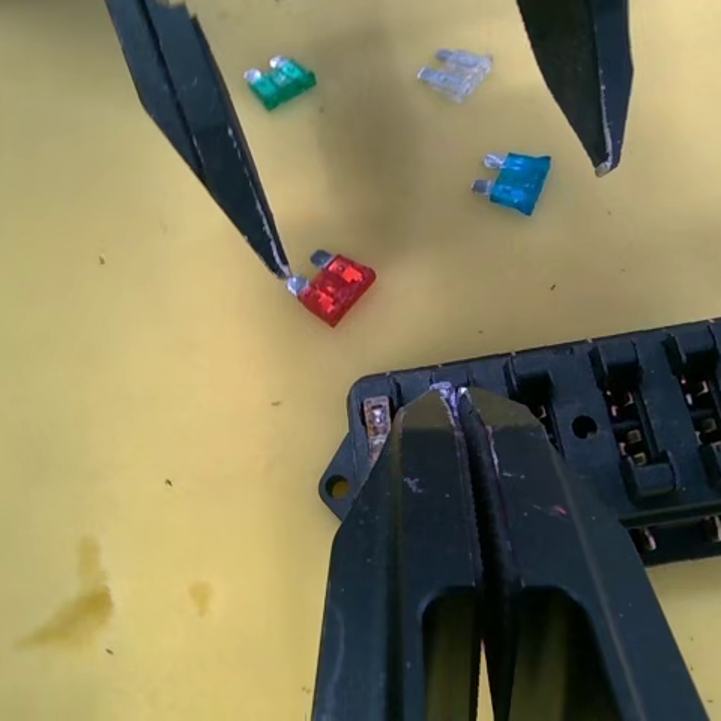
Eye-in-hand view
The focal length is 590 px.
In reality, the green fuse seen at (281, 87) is 1.8 cm wide.
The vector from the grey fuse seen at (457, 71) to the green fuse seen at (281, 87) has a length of 5.7 cm.
